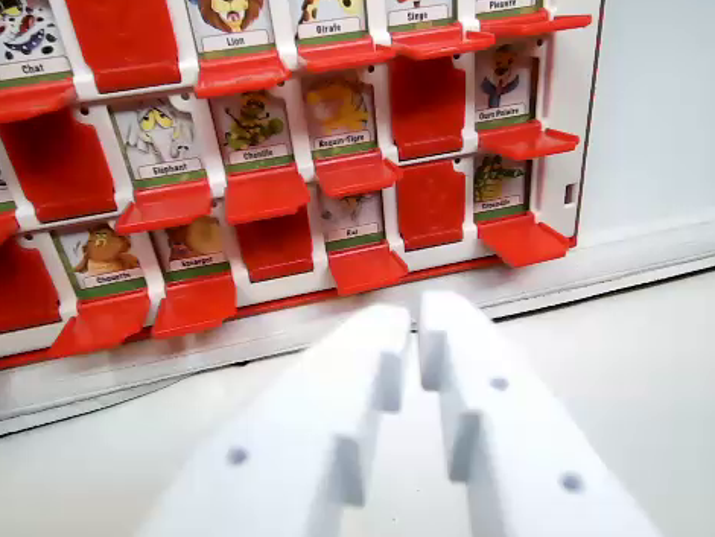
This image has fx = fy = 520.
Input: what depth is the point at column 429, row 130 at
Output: About 19.3 centimeters
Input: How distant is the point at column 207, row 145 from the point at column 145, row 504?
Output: About 13.9 centimeters
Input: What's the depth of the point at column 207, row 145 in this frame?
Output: About 18.2 centimeters
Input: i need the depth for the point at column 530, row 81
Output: About 20.1 centimeters
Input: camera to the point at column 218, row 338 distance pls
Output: About 21.7 centimeters
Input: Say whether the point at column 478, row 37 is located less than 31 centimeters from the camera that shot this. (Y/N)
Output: Y
